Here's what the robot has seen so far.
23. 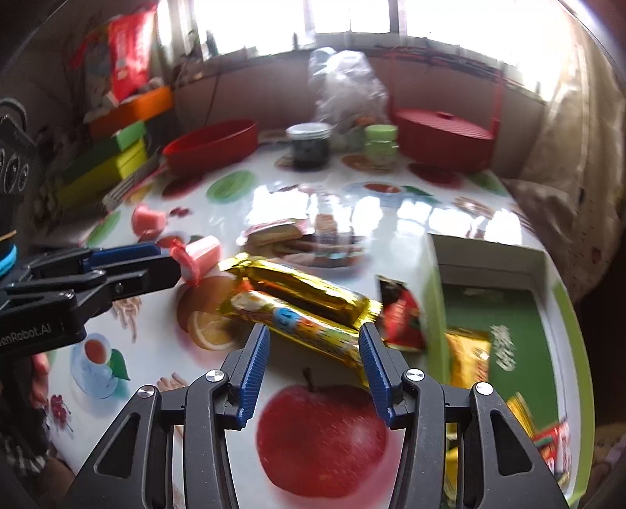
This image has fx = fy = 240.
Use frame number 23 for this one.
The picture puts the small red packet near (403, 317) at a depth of 0.151 m.
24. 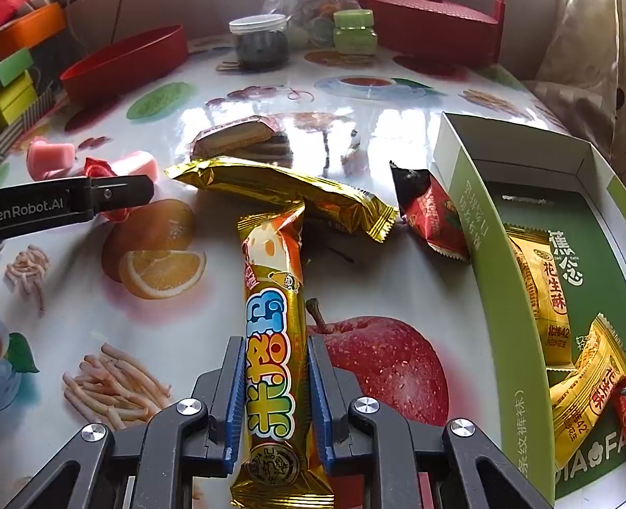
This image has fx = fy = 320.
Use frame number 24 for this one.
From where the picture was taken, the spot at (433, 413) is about 0.110 m away.
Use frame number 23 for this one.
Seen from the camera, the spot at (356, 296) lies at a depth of 0.174 m.
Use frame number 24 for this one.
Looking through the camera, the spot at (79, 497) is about 0.036 m away.
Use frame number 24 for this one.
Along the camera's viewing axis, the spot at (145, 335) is 0.133 m out.
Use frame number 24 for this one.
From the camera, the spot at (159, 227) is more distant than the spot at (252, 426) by 0.086 m.
